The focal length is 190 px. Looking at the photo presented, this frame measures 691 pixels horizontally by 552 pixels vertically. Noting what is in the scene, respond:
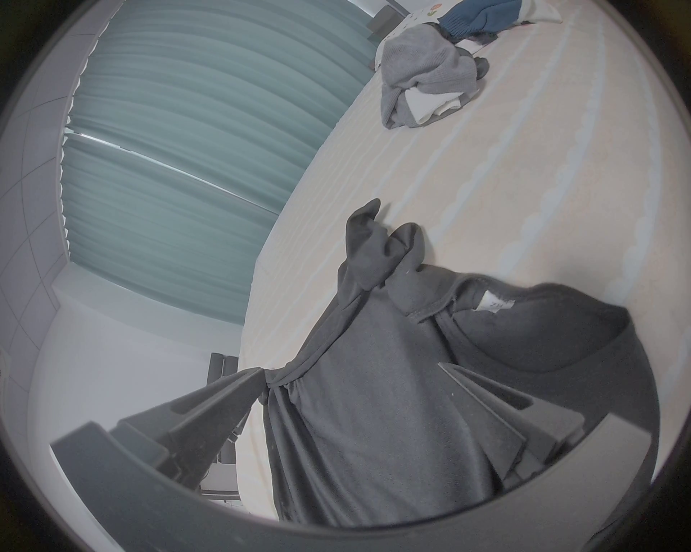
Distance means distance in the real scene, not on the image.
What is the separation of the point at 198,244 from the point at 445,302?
6.375ft

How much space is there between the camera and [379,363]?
176mm

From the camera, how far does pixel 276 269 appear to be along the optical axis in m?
0.666

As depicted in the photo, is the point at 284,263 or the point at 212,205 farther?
the point at 212,205

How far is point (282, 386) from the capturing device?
312mm

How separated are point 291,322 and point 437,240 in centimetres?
33.2

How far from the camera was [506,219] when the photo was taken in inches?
4.70

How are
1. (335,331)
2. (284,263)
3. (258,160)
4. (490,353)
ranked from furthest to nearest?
(258,160) > (284,263) > (335,331) > (490,353)

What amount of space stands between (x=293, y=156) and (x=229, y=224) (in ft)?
2.540

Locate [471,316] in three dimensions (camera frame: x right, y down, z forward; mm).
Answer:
(92, 29, 119)

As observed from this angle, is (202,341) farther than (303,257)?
Yes

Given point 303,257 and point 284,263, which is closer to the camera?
point 303,257

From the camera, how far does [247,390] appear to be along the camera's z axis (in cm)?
7.3

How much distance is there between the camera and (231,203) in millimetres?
1287

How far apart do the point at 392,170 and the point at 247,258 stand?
1.714m

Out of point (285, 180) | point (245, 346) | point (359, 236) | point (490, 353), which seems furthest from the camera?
point (285, 180)

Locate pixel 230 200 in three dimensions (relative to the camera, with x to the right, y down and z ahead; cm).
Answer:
(-90.8, -60.0, 126.9)

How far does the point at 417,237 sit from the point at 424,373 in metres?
0.123

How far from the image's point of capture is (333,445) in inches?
6.94

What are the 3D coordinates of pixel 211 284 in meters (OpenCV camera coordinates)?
(-1.442, 0.082, 1.737)

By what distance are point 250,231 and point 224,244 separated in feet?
0.969

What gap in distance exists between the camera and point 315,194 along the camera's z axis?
59.5 cm

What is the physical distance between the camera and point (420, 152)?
227mm
